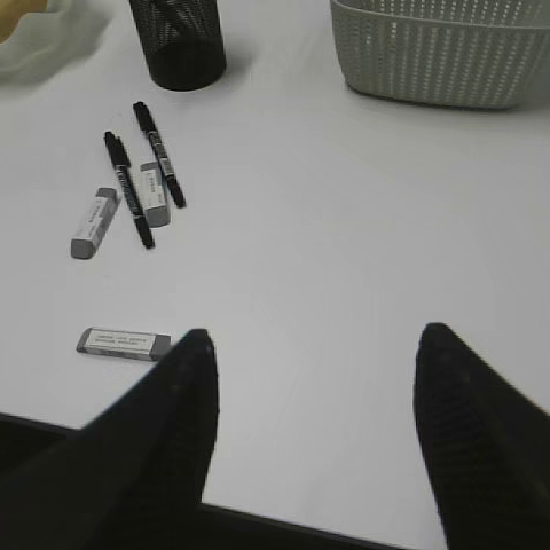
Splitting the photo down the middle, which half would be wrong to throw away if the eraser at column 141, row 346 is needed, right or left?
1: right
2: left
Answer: 2
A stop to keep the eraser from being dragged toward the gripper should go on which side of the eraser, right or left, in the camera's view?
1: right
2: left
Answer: 1
